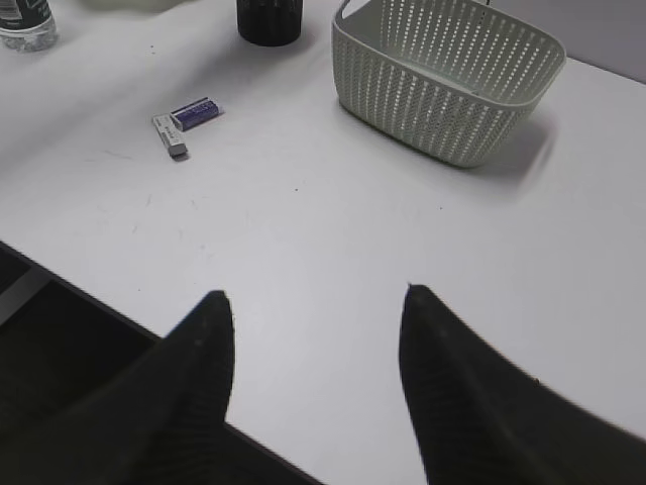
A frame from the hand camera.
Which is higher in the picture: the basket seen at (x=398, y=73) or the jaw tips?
In the picture, the basket seen at (x=398, y=73) appears higher than the jaw tips.
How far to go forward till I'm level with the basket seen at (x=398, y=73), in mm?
About 348 mm along the axis.
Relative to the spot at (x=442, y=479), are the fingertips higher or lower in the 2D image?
The fingertips are higher in the 2D image.
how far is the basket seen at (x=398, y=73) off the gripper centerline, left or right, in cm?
7.4 cm right, roughly.
